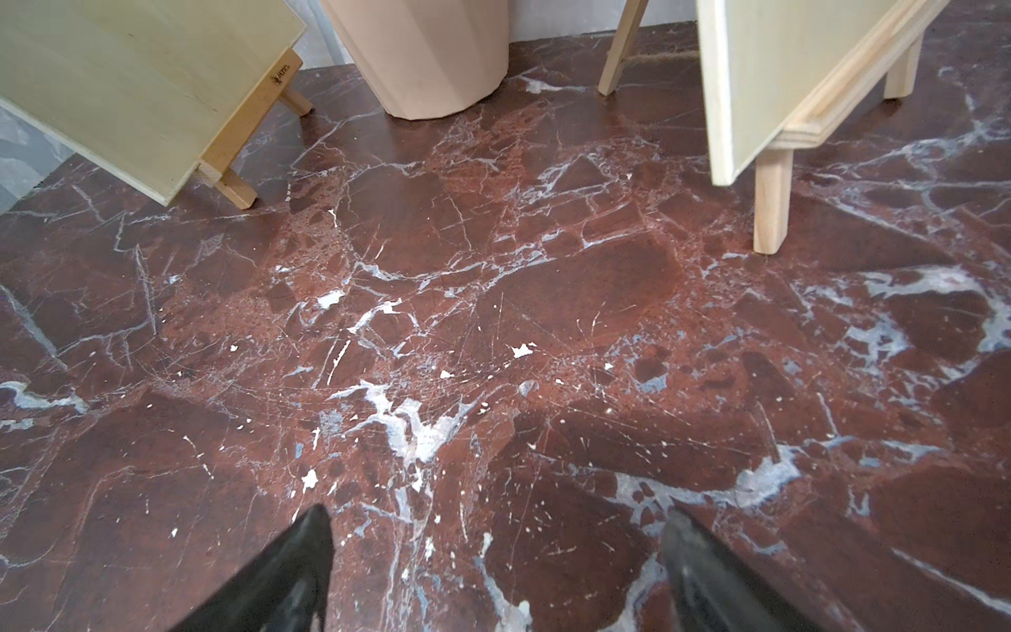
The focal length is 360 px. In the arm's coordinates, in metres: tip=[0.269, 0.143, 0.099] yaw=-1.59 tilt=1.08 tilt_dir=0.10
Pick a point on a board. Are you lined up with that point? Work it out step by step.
Board: at (131, 77)
Where the gripper would land if lowered vertically: (534, 546)
Error right in the picture ≈ -0.302 m
Error up in the picture ≈ 0.303 m
Picture right, in the arm's axes = (cos(yaw), sin(yaw)) = (cos(-1.59), sin(-1.59)) = (-0.019, -1.000)
Picture up, in the arm's axes = (-sin(yaw), cos(yaw)) = (1.000, -0.019)
Move = error right · picture right + error up · picture up = -0.302 · (-0.019, -1.000) + 0.303 · (1.000, -0.019) = (0.309, 0.296) m
Goal = tip + move = (0.269, 0.143) + (0.309, 0.296) = (0.578, 0.439) m
Distance to move = √(0.309² + 0.296²) = 0.428 m
Lined up (within 0.02 m)? 0.428 ≥ 0.02, so no
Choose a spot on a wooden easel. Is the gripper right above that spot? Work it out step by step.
Wooden easel: at (886, 53)
Where the gripper would land if lowered vertically: (534, 546)
Error right in the picture ≈ 0.193 m
Error up in the picture ≈ 0.189 m
Picture right, in the arm's axes = (cos(yaw), sin(yaw)) = (cos(-1.59), sin(-1.59)) = (-0.019, -1.000)
Picture up, in the arm's axes = (-sin(yaw), cos(yaw)) = (1.000, -0.019)
Move = error right · picture right + error up · picture up = 0.193 · (-0.019, -1.000) + 0.189 · (1.000, -0.019) = (0.185, -0.197) m
Goal = tip + move = (0.269, 0.143) + (0.185, -0.197) = (0.454, -0.054) m
Distance to move = √(0.185² + (-0.197)²) = 0.270 m
Lined up (within 0.02 m)? 0.270 ≥ 0.02, so no
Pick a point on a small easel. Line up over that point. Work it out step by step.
Small easel: at (216, 174)
Where the gripper would land if lowered vertically: (534, 546)
Error right in the picture ≈ -0.266 m
Error up in the picture ≈ 0.266 m
Picture right, in the arm's axes = (cos(yaw), sin(yaw)) = (cos(-1.59), sin(-1.59)) = (-0.019, -1.000)
Picture up, in the arm's axes = (-sin(yaw), cos(yaw)) = (1.000, -0.019)
Move = error right · picture right + error up · picture up = -0.266 · (-0.019, -1.000) + 0.266 · (1.000, -0.019) = (0.271, 0.261) m
Goal = tip + move = (0.269, 0.143) + (0.271, 0.261) = (0.540, 0.404) m
Distance to move = √(0.271² + 0.261²) = 0.376 m
Already lined up (within 0.02 m)? 0.376 ≥ 0.02, so no
